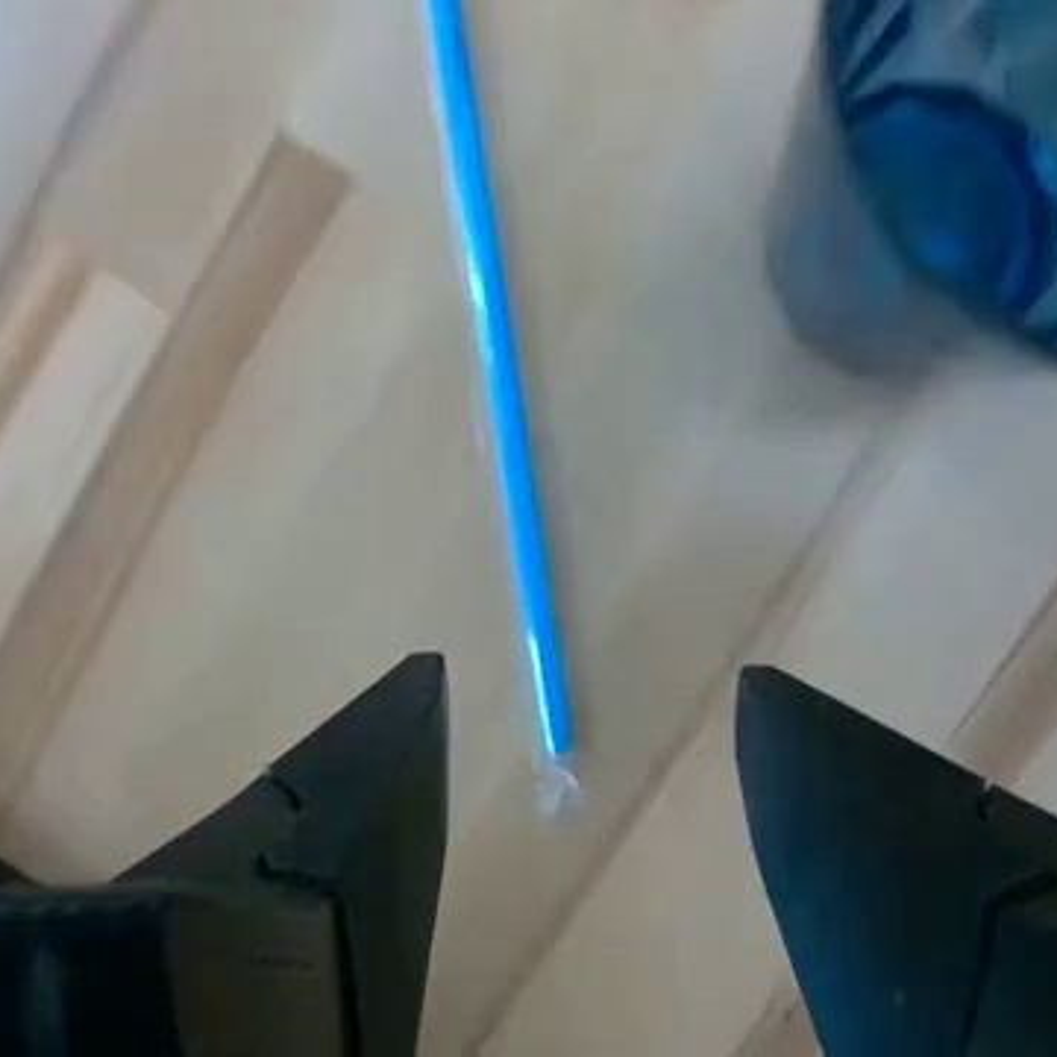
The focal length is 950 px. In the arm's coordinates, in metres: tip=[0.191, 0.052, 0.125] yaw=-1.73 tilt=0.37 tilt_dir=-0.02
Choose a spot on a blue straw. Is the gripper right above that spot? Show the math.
Blue straw: at (465, 157)
Where the gripper would land: (589, 623)
Error right in the picture ≈ -0.030 m
Error up in the picture ≈ 0.115 m
Picture right, in the arm's axes = (cos(yaw), sin(yaw)) = (cos(-1.73), sin(-1.73)) = (-0.159, -0.987)
Picture up, in the arm's axes = (-sin(yaw), cos(yaw)) = (0.987, -0.159)
Move = error right × picture right + error up × picture up = -0.030 × (-0.159, -0.987) + 0.115 × (0.987, -0.159) = (0.118, 0.011) m
Goal = tip + move = (0.191, 0.052) + (0.118, 0.011) = (0.309, 0.063) m
Length of the move = √(0.118² + 0.011²) = 0.119 m
Lined up (within 0.02 m)? 0.119 ≥ 0.02, so no
